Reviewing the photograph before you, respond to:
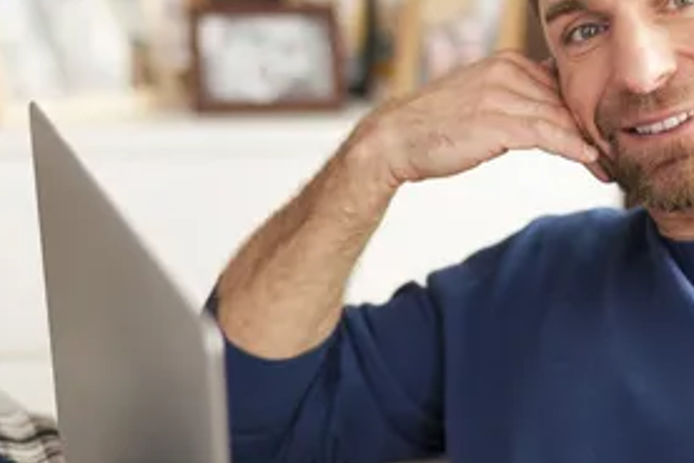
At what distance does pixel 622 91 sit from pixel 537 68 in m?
0.15

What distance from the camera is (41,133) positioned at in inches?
67.2

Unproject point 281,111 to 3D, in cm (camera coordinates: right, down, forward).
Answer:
(-10, -19, 325)

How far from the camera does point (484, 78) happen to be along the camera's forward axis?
1906mm

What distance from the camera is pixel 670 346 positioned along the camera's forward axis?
1.77 meters

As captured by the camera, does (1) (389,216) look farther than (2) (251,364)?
Yes

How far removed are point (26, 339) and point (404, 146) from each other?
129cm

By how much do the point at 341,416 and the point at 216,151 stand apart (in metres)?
1.13

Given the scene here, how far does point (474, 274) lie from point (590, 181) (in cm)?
122

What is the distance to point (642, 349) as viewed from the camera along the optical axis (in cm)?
179

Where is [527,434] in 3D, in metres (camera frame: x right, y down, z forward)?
(0.16, 0.18, 1.83)

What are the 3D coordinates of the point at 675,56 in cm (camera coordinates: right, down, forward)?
(27, -15, 175)

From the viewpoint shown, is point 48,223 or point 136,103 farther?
point 136,103

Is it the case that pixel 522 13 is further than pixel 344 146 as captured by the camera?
Yes

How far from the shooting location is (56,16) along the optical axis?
320 cm

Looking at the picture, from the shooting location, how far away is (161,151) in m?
3.10

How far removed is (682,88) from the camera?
1.75 meters

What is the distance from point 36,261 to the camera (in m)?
3.06

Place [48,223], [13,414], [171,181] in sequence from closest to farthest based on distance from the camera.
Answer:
[48,223]
[13,414]
[171,181]

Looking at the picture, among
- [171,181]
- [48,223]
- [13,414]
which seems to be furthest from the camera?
[171,181]

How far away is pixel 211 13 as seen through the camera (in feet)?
10.6

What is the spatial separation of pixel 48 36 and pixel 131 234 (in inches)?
74.8

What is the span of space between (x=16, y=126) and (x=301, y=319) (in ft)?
3.95
